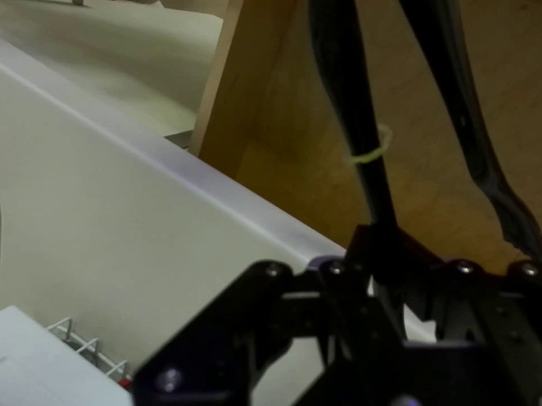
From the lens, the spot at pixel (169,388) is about 8.2 centimeters away.
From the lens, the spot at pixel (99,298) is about 38.9 centimeters away.
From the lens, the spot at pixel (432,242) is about 38.7 centimeters away.
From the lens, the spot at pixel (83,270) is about 38.7 centimeters away.
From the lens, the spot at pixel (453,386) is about 8.1 centimeters away.
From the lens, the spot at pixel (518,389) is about 6.9 centimeters away.
